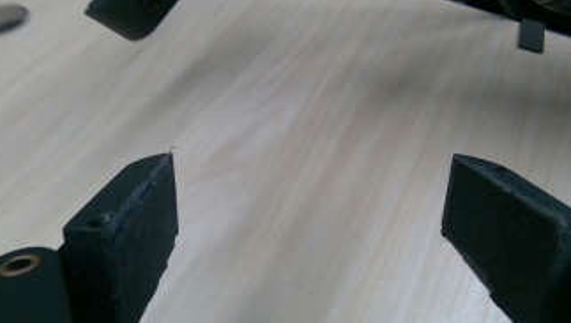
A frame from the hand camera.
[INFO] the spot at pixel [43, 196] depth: 10 in
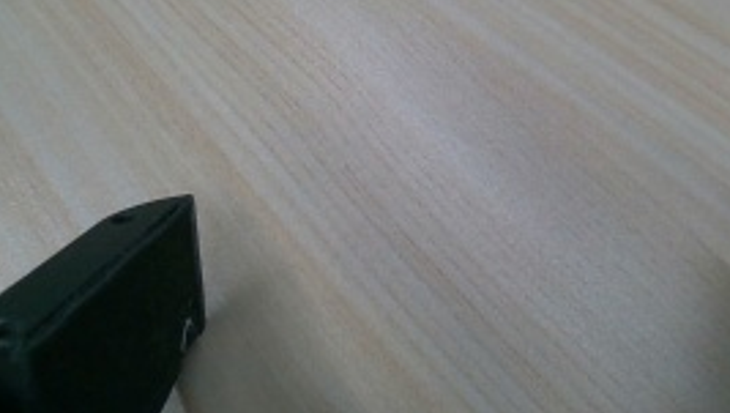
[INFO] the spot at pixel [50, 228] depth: 4 in
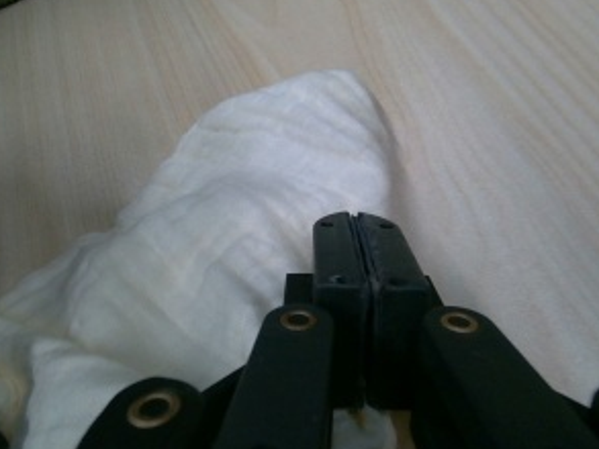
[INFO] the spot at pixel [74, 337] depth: 4 in
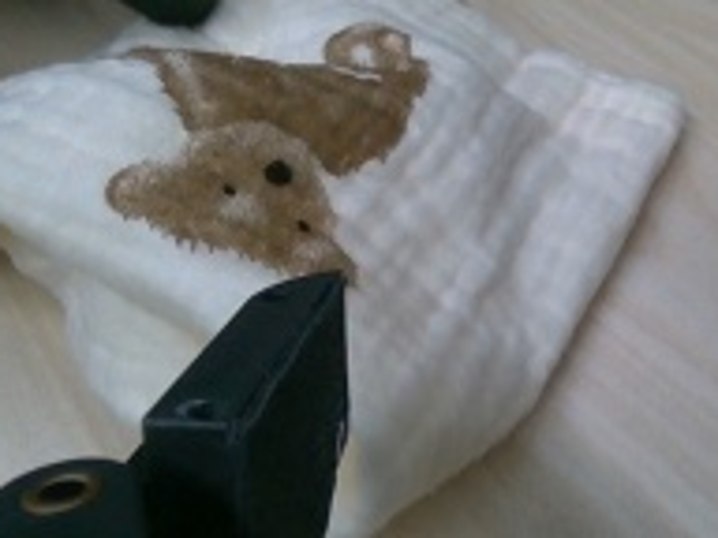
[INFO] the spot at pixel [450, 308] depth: 6 in
